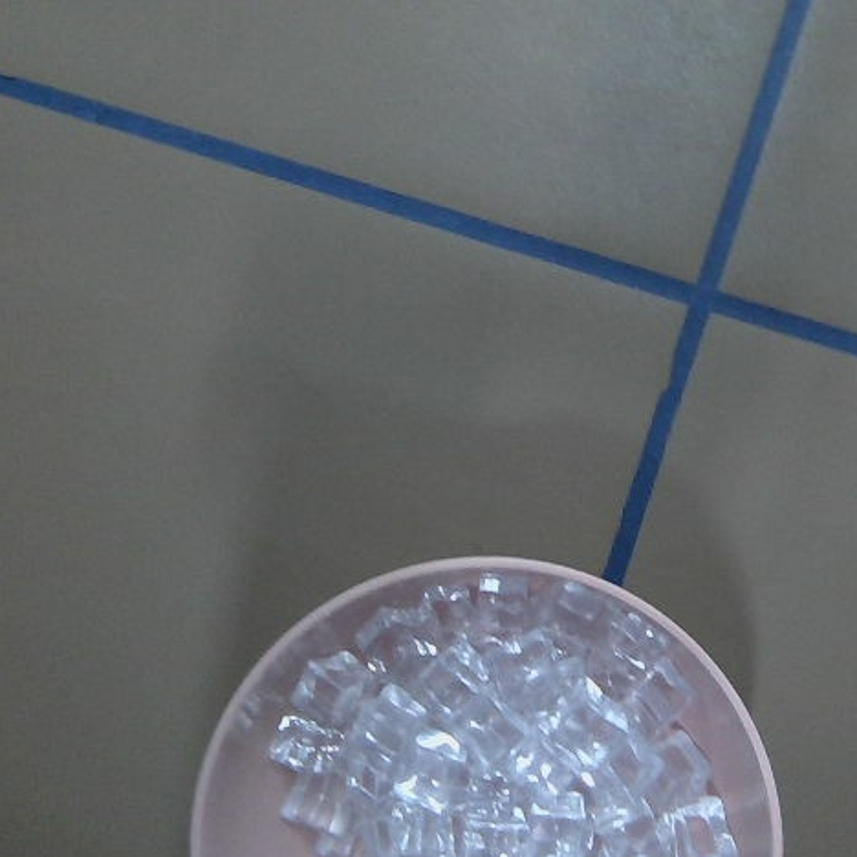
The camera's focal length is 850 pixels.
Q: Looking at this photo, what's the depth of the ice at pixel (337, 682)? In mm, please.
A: 333 mm
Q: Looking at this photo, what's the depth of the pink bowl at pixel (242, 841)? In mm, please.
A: 315 mm
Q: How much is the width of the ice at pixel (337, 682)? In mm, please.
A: 25 mm
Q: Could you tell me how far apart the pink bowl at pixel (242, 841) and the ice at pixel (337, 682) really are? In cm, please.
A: 6.5 cm
